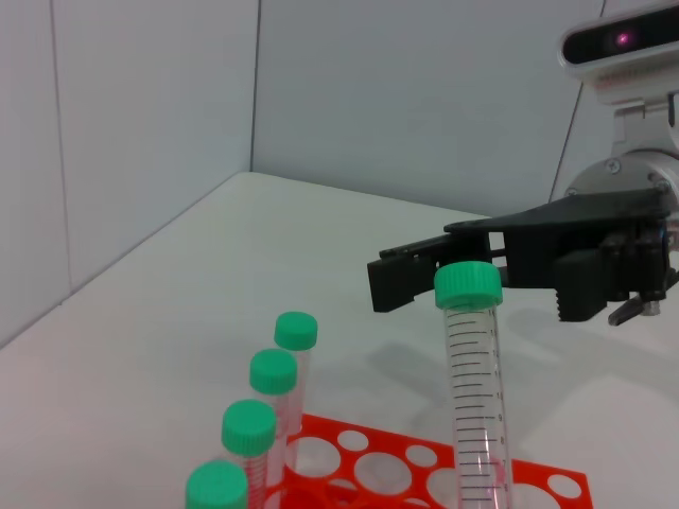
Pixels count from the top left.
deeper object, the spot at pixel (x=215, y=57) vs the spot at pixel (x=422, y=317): the spot at pixel (x=215, y=57)
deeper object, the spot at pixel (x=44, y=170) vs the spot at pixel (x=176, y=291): the spot at pixel (x=176, y=291)
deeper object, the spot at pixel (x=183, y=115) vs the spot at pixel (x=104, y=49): the spot at pixel (x=183, y=115)
